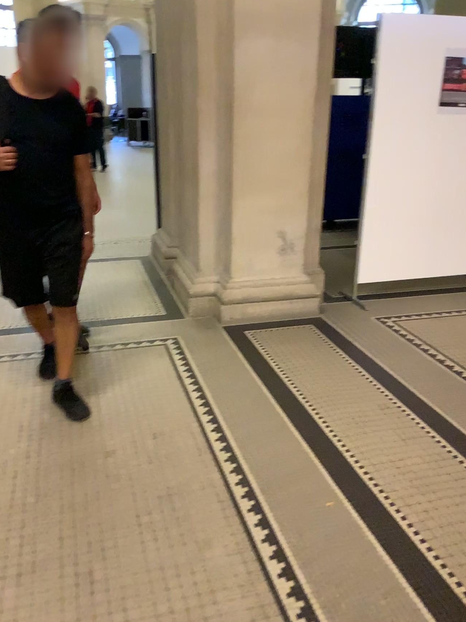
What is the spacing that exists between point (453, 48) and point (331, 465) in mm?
3074

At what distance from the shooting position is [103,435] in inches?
101

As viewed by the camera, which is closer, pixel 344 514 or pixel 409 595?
pixel 409 595

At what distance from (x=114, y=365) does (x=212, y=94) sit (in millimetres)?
1782

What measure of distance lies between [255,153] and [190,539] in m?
2.45

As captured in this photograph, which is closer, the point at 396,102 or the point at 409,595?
the point at 409,595

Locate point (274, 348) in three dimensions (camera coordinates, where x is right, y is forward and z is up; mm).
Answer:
(249, 3453, -228)

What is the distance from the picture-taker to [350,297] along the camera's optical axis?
437 cm

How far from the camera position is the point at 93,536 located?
1.97 m

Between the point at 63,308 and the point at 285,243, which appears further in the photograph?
the point at 285,243

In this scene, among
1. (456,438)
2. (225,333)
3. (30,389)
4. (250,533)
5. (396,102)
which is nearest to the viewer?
(250,533)

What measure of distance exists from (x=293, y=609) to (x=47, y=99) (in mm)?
2200

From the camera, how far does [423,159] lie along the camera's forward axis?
4148 millimetres

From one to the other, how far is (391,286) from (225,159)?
174 cm

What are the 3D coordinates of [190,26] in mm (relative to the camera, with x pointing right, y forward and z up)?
(-279, 3785, 1869)

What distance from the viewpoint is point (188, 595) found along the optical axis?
1731 millimetres

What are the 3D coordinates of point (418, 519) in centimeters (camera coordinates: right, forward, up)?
(66, 206, -74)

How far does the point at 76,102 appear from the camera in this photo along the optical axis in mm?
2560

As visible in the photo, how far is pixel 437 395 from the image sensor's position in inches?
116

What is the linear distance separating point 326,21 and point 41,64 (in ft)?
6.33

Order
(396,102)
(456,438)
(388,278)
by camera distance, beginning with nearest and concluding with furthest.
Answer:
(456,438) → (396,102) → (388,278)

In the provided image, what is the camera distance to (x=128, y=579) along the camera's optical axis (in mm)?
1789

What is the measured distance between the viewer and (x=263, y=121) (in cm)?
358
